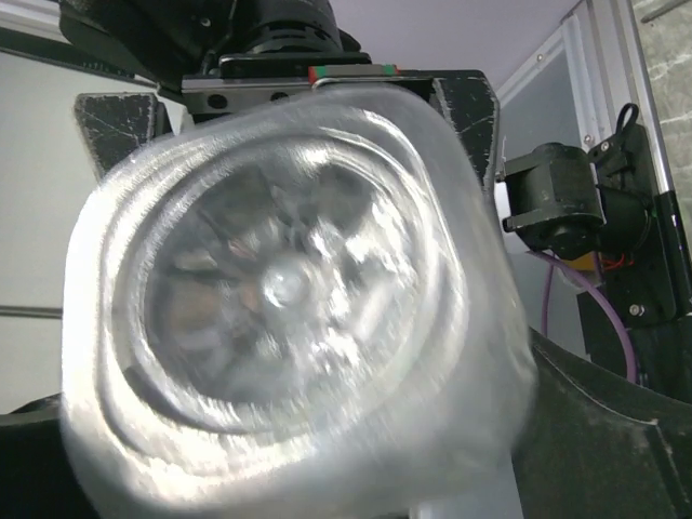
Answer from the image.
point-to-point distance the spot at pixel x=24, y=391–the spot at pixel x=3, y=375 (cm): 12
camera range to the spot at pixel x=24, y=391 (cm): 238
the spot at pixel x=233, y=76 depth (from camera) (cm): 16
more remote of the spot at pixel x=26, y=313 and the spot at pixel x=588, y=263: spot at pixel x=26, y=313
